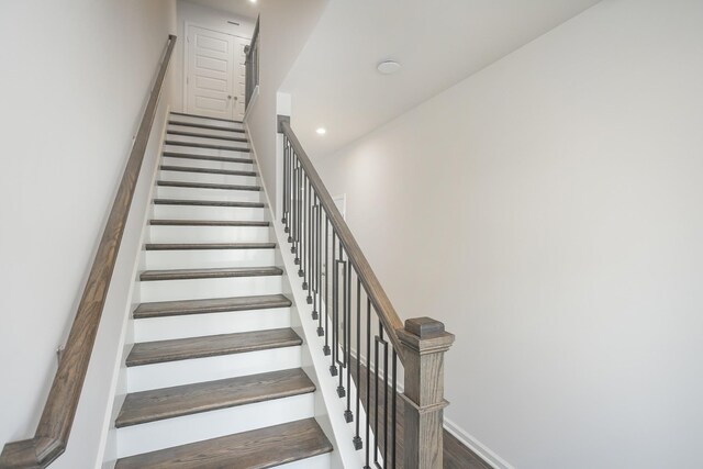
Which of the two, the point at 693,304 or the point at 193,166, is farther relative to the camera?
the point at 193,166

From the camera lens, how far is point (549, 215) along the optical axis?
1.88m

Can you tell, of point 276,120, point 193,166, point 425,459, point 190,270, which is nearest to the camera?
point 425,459

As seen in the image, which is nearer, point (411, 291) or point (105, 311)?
point (105, 311)

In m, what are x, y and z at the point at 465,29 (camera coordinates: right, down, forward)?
(0.62, -1.12, 1.83)

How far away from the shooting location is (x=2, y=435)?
2.21 feet

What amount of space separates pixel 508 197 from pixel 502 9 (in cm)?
102

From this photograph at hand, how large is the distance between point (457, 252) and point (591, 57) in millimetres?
1365

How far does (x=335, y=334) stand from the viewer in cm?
178

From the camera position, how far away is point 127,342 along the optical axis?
169 cm

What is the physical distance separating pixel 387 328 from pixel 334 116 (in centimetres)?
252

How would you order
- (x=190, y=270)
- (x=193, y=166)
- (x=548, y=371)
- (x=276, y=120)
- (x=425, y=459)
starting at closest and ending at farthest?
(x=425, y=459) → (x=548, y=371) → (x=190, y=270) → (x=276, y=120) → (x=193, y=166)

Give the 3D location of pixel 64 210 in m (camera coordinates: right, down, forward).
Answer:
(-0.82, -0.07, 0.96)

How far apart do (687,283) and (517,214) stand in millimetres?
836

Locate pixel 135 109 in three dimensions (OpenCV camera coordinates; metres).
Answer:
(-1.28, -0.74, 2.00)

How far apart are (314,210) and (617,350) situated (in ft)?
5.60

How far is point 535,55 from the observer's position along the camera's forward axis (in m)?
1.95

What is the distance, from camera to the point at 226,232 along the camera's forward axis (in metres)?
2.64

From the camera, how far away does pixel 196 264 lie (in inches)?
94.8

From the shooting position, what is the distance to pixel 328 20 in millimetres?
1773

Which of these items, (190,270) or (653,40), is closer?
(653,40)

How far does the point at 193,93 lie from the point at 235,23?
1469 millimetres

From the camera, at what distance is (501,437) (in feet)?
6.96
